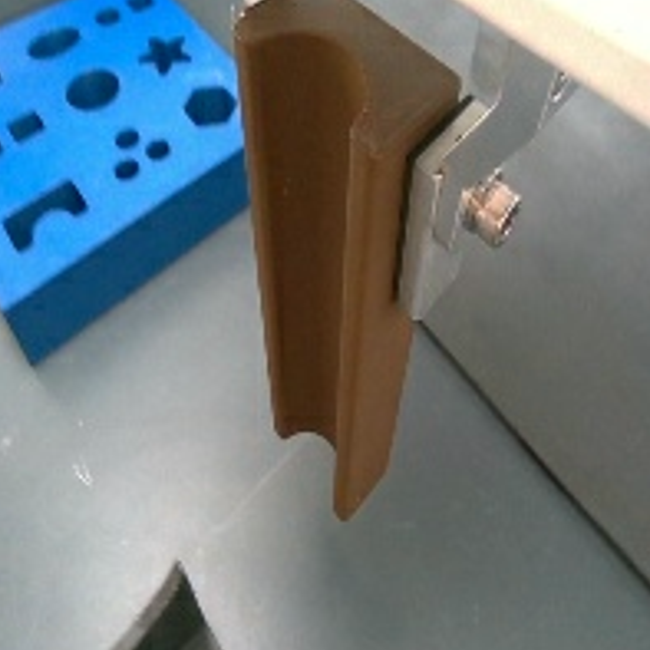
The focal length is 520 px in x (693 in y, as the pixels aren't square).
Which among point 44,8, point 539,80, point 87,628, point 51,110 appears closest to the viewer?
point 539,80

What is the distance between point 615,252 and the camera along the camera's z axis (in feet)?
1.020

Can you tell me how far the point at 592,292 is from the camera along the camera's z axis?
318mm

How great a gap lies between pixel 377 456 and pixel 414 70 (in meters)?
0.122

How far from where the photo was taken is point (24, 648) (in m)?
0.280

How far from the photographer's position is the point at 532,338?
338mm

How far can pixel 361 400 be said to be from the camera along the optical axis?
15.8 cm

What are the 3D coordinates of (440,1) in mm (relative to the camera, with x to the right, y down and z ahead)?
(85, -178, 372)

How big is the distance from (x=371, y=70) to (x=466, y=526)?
10.39 inches

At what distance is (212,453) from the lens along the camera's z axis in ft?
1.101

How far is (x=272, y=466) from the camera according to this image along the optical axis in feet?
1.095

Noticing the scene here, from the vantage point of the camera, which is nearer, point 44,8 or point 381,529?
point 381,529

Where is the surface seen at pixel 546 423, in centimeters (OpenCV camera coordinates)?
(14.4, 4.8, 33.5)

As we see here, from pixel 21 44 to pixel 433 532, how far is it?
0.447m

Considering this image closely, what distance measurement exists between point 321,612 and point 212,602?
6.2 cm

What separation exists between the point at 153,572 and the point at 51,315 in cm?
14.8

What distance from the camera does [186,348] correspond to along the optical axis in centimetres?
37.0

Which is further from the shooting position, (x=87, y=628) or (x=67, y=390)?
(x=67, y=390)

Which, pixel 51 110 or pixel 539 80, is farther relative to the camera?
pixel 51 110

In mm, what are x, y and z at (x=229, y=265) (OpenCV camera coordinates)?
(-75, -35, 405)

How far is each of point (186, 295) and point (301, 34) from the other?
0.293 meters

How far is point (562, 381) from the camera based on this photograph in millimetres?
329

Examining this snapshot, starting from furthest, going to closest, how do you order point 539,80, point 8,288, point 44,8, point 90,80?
point 44,8
point 90,80
point 8,288
point 539,80
